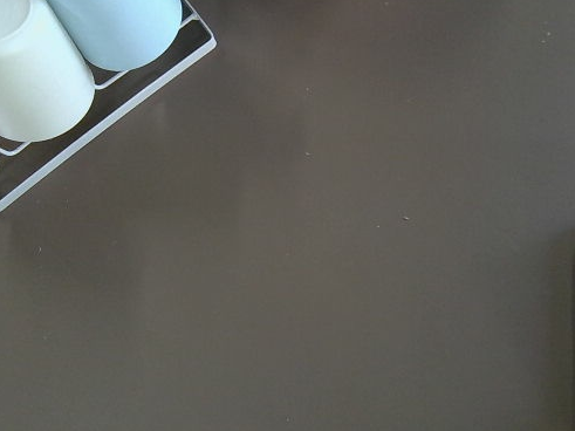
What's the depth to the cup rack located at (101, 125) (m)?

0.428 metres.

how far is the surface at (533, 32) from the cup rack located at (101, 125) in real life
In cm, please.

34.8 centimetres.

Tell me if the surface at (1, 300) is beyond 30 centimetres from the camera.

Yep.

